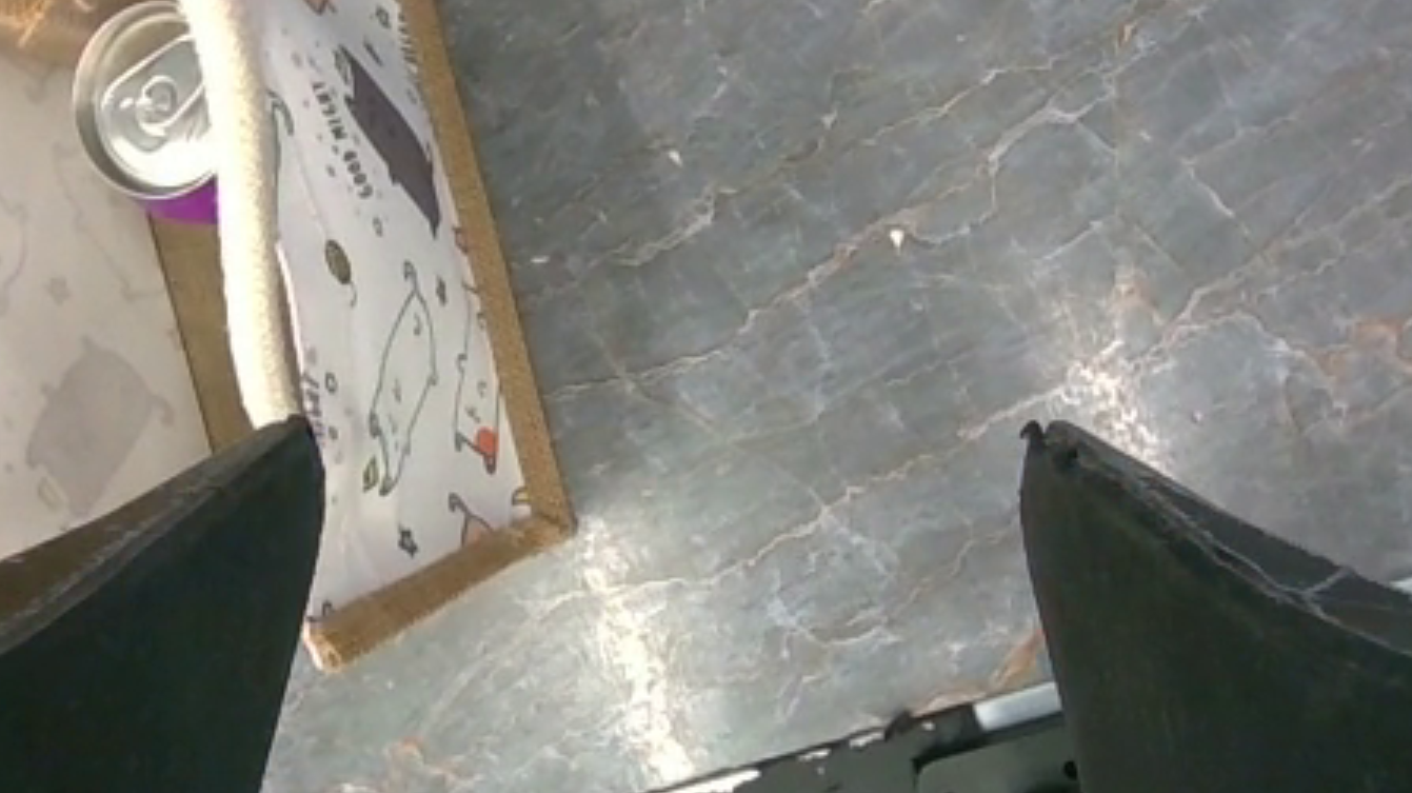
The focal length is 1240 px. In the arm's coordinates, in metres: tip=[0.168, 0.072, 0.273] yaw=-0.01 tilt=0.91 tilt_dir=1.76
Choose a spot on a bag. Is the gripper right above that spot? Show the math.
Bag: pixel (11, 349)
Where the gripper would land: (872, 377)
Gap right in the picture ~ -0.263 m
Gap up in the picture ~ 0.010 m
Picture right, in the arm's axes = (cos(yaw), sin(yaw)) = (cos(-0.01), sin(-0.01)) = (1.000, -0.010)
Picture up, in the arm's axes = (-sin(yaw), cos(yaw)) = (0.010, 1.000)
Move = gap right * picture right + gap up * picture up = -0.263 * (1.000, -0.010) + 0.010 * (0.010, 1.000) = (-0.263, 0.013) m
Goal = tip + move = (0.168, 0.072) + (-0.263, 0.013) = (-0.095, 0.085) m
Length of the move = sqrt((-0.263)**2 + 0.013**2) = 0.263 m
Lined up (within 0.02 m)? 0.263 >= 0.02, so no
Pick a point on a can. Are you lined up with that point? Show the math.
Can: pixel (137, 86)
Where the gripper would land: (872, 377)
Gap right in the picture ~ -0.189 m
Gap up in the picture ~ 0.083 m
Picture right, in the arm's axes = (cos(yaw), sin(yaw)) = (cos(-0.01), sin(-0.01)) = (1.000, -0.010)
Picture up, in the arm's axes = (-sin(yaw), cos(yaw)) = (0.010, 1.000)
Move = gap right * picture right + gap up * picture up = -0.189 * (1.000, -0.010) + 0.083 * (0.010, 1.000) = (-0.188, 0.085) m
Goal = tip + move = (0.168, 0.072) + (-0.188, 0.085) = (-0.020, 0.157) m
Length of the move = sqrt((-0.188)**2 + 0.085**2) = 0.206 m
Lined up (within 0.02 m)? 0.206 >= 0.02, so no
